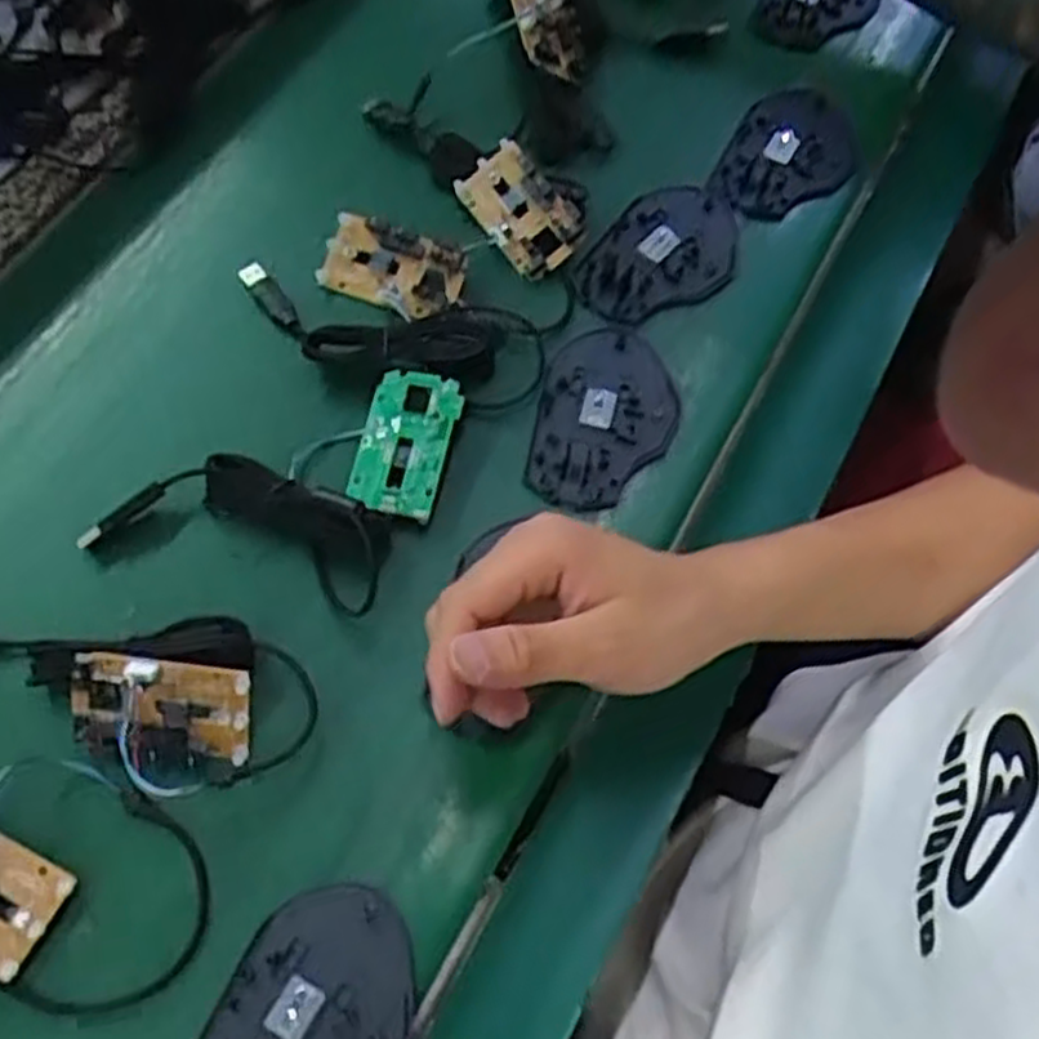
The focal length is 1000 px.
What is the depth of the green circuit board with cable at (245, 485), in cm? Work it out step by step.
Endpoints: (82, 550), (454, 380)
True span ≈ 20.8 cm
Span in the image = √((454 - 82)² + (550 - 380)²) = 409 px
Distance from the camera = focal length · true span / span in the image = 1000 · 20.8 / 409 = 50.9 cm
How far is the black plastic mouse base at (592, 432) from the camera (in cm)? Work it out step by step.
Endpoints: (603, 328), (602, 510)
True span ≈ 9.5 cm
Span in the image = √((603 - 602)² + (510 - 328)²) = 182 px
Distance from the camera = focal length · true span / span in the image = 1000 · 9.5 / 182 = 52.2 cm
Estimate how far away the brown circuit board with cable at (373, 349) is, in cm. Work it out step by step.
Endpoints: (237, 272), (545, 359)
True span ≈ 17.6 cm
Span in the image = √((545 - 237)² + (359 - 272)²) = 320 px
Distance from the camera = focal length · true span / span in the image = 1000 · 17.6 / 320 = 55.0 cm
